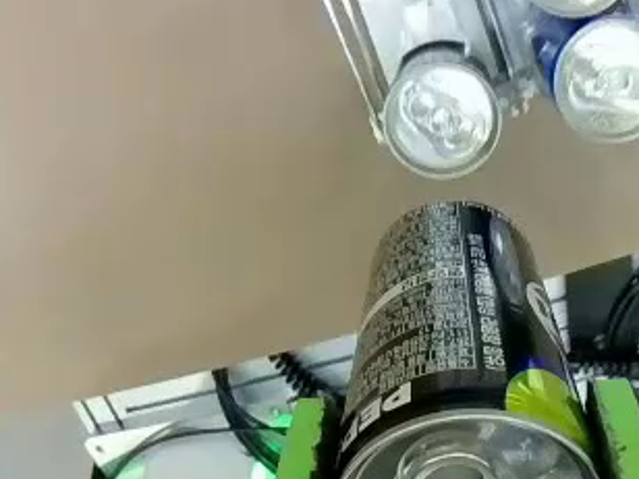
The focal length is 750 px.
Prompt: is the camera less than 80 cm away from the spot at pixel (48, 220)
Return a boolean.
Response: True

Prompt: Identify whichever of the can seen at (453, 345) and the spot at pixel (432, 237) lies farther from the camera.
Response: The spot at pixel (432, 237).

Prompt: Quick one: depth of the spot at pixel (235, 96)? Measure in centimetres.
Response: 46.2 cm.

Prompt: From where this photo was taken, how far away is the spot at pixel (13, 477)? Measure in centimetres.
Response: 187.7 cm.

